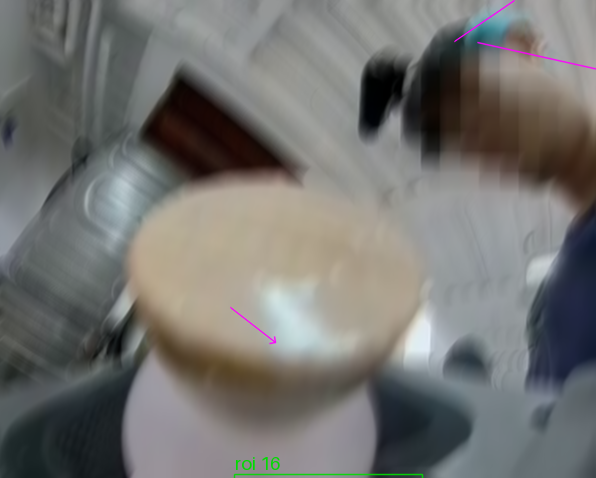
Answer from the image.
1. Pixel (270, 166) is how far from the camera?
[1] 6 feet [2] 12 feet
1
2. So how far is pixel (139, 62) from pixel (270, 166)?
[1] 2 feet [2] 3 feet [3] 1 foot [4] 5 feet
4
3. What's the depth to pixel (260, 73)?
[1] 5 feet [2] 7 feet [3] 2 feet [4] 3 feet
1
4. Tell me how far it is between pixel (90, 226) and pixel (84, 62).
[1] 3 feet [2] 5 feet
2
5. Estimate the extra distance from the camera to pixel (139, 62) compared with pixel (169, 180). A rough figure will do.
1 foot
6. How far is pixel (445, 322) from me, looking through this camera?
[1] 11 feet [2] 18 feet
1
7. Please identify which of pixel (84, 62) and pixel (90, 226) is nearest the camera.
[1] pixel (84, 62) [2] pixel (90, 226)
2
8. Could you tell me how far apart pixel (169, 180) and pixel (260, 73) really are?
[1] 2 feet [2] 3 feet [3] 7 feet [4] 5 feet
2
